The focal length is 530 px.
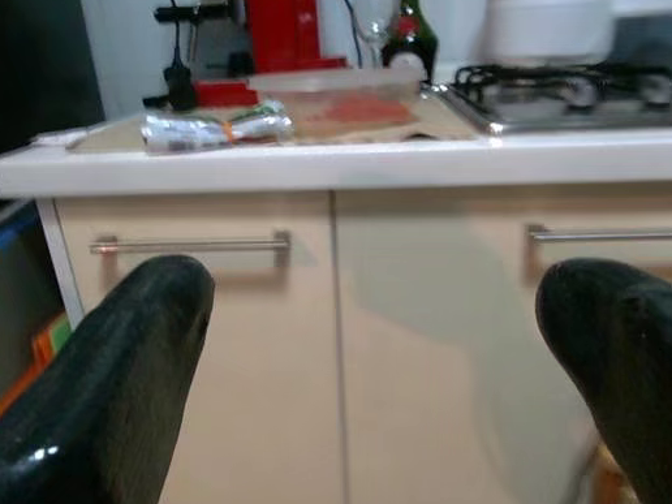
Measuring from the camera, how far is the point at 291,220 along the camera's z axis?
497 mm

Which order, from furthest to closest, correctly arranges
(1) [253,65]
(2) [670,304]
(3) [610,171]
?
(1) [253,65]
(3) [610,171]
(2) [670,304]

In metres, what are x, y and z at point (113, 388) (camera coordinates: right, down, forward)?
(-0.026, 0.016, 0.062)

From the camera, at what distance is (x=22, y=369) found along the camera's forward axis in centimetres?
54.0

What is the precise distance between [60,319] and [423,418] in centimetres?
40.9

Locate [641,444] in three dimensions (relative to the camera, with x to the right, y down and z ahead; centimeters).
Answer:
(4.4, 2.8, 7.6)

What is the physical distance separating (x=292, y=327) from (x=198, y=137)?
0.211 meters

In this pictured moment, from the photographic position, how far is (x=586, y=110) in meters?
0.507

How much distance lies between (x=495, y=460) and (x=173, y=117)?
496 mm

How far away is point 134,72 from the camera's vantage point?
39.19 inches

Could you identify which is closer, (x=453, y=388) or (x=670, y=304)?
(x=670, y=304)

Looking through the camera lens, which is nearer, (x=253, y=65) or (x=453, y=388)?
(x=453, y=388)

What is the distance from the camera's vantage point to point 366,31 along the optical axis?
2.877 feet

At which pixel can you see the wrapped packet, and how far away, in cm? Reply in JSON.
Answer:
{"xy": [210, 128], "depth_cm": 47.2}

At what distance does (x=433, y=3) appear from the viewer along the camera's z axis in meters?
0.945

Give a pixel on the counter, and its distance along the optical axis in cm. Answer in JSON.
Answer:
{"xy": [349, 163], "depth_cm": 46.5}

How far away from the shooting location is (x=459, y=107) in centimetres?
60.9

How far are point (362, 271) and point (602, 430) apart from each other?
1.396 ft

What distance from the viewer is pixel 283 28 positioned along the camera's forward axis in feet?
2.683
